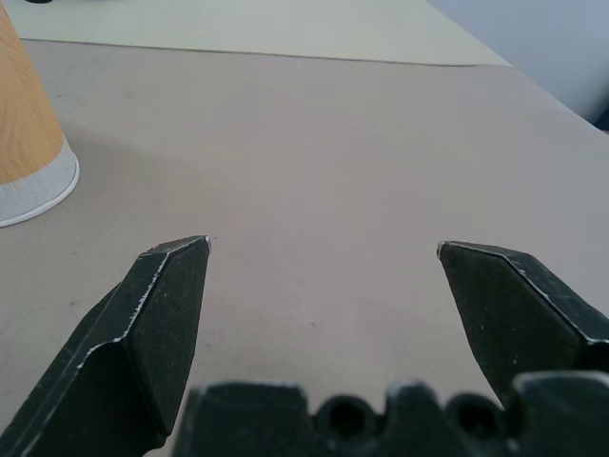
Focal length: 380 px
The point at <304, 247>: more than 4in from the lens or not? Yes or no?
yes

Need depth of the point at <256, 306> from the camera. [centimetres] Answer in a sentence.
The distance between the lens and the point at <256, 306> is 14cm.

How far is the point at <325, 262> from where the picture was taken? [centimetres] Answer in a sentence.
The z-distance from the camera to the point at <325, 262> is 16cm.

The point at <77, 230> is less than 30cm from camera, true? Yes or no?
yes

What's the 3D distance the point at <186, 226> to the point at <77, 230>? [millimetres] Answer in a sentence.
Measured in 3D, the distance from the point at <186, 226> to the point at <77, 230> is 44mm.

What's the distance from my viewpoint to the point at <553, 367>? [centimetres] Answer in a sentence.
The point at <553, 367> appears at a camera distance of 6cm.

